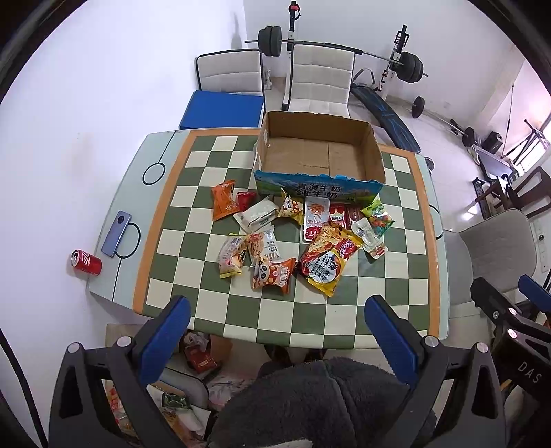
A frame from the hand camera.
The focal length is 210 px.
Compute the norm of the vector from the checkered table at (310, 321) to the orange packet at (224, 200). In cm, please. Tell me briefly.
~40.3 cm
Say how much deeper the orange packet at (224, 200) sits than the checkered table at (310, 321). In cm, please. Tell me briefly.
That's about 10.1 cm.
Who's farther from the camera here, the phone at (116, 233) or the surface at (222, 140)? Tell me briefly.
the surface at (222, 140)
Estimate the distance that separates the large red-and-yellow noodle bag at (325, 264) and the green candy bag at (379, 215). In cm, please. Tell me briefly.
Just about 23.0 cm.
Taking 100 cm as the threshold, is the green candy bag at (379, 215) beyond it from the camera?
no
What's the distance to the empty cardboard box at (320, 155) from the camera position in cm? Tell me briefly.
It's about 66.9 cm away.
